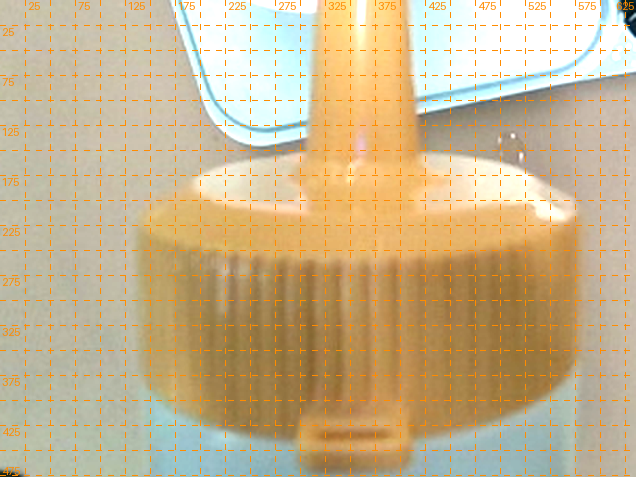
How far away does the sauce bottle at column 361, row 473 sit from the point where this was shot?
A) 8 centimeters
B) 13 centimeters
A
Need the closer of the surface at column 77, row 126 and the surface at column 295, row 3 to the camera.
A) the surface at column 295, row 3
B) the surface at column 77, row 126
A
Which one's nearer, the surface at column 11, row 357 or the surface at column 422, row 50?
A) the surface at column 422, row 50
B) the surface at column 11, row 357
A
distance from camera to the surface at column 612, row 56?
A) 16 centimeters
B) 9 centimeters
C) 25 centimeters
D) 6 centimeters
C
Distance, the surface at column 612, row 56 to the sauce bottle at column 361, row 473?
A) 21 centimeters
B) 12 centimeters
A
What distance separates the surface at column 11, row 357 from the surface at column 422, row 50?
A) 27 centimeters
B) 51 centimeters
A
